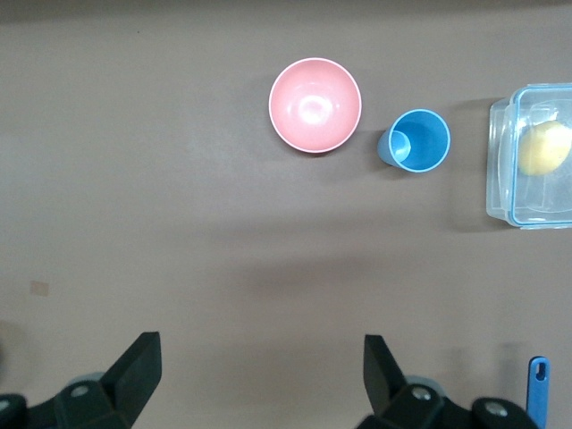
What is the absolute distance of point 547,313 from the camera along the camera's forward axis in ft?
1.97

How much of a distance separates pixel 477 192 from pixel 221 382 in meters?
0.55

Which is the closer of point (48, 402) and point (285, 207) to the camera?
point (48, 402)

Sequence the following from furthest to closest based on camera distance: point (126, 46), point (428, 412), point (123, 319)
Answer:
point (123, 319)
point (126, 46)
point (428, 412)

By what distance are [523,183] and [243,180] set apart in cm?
43.0

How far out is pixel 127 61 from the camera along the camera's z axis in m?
0.54

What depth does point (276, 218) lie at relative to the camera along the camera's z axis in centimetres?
57.3

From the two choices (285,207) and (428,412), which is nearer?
(428,412)

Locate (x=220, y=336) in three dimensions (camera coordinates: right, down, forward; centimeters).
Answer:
(-11.7, 20.7, 59.3)

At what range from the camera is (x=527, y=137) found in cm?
51.9

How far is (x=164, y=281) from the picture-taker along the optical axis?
580mm

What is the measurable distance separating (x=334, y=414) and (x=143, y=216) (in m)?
0.48

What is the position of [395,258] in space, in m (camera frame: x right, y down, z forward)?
(0.181, 0.073, 0.585)

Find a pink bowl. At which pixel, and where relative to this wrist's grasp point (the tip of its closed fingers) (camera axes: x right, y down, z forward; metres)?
(315,104), offset (0.053, -0.235, 0.376)

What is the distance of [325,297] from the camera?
0.59 metres

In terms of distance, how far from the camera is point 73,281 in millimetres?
577

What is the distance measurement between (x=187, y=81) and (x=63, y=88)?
19.7 cm

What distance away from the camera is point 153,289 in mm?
581
